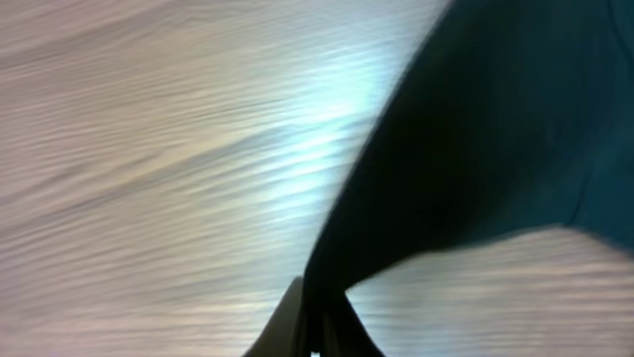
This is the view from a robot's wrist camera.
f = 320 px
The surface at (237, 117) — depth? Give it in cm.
22.7 cm from the camera.
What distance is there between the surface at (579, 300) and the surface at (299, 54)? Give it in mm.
Around 245 mm, point to point.
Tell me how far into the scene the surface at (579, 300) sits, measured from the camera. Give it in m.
I'd say 0.208 m.
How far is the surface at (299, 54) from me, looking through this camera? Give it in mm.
That's 214 mm.
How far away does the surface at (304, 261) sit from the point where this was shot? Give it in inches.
About 9.2 in.
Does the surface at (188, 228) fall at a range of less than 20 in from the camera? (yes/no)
yes
